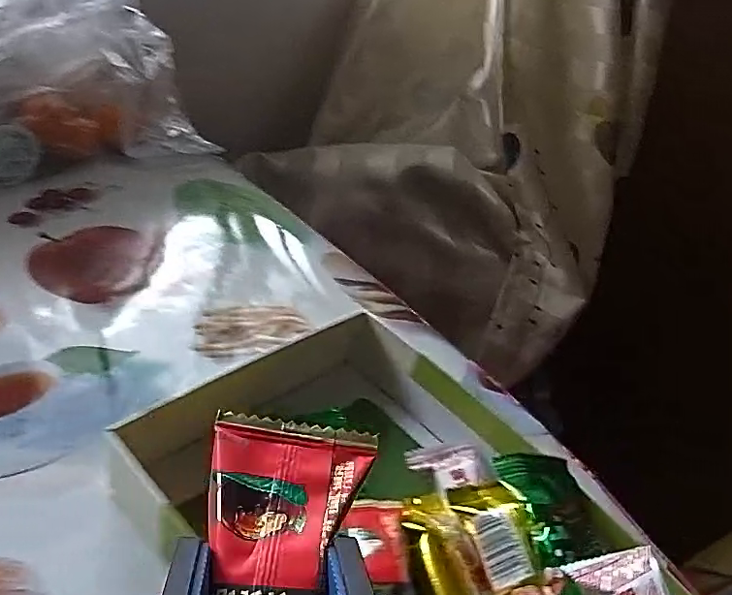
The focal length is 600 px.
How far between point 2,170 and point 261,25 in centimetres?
35.3

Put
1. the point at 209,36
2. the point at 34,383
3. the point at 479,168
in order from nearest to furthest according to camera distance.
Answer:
the point at 34,383 → the point at 209,36 → the point at 479,168

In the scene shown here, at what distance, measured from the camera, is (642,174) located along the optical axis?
2.358 ft

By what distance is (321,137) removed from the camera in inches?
27.42

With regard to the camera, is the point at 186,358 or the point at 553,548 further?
the point at 186,358

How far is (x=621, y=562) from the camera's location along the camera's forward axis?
156 millimetres

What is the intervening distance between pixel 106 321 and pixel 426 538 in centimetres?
19.6

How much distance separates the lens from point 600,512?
0.24 meters

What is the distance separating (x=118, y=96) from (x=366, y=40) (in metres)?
0.37

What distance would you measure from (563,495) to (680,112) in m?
0.67

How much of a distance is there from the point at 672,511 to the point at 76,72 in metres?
0.98

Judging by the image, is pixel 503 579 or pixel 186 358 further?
pixel 186 358

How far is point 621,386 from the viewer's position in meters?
0.89

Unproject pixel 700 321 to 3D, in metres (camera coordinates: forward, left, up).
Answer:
(0.795, -0.504, -0.012)

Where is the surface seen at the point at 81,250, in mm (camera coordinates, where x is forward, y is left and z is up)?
(339, 173, 34)

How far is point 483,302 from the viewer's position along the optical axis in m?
0.65

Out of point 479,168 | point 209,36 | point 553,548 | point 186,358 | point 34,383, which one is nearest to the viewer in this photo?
point 553,548

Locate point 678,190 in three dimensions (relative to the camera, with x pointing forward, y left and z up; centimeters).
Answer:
(74.1, -43.4, 16.3)

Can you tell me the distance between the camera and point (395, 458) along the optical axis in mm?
271

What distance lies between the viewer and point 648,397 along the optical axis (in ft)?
2.85

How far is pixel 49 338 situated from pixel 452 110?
1.823 feet

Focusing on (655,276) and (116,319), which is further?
(655,276)

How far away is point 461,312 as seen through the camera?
25.36 inches
